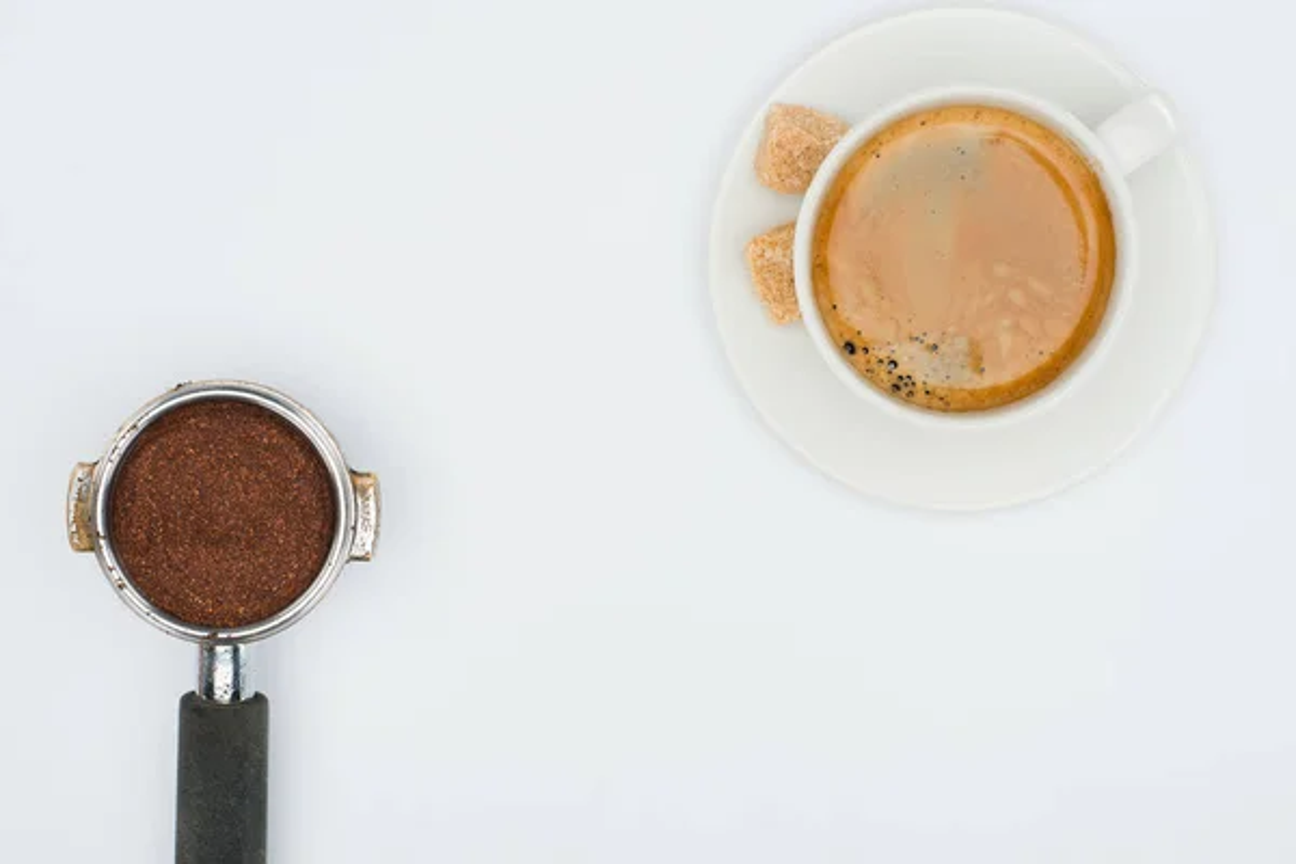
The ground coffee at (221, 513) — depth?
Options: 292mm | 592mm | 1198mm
592mm
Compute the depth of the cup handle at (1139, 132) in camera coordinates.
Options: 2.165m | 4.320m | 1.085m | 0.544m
0.544m
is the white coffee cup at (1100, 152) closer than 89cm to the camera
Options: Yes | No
Yes
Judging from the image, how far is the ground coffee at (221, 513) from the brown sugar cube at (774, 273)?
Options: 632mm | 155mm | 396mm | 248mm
155mm
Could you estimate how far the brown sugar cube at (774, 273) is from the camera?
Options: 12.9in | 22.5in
22.5in
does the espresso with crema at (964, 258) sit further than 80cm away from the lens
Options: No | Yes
No
